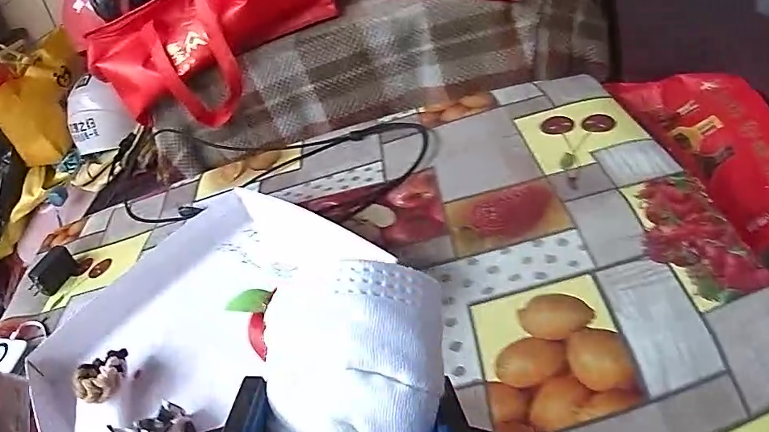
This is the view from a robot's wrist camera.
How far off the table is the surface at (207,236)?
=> 31 millimetres
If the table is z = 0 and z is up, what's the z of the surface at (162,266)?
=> 37 millimetres
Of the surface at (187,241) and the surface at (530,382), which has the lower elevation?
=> the surface at (530,382)
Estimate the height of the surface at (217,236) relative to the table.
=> 24 millimetres
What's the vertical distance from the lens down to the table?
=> 276 millimetres
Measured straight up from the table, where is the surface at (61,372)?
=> 27 millimetres
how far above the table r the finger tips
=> 171 millimetres
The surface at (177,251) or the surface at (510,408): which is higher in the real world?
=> the surface at (177,251)
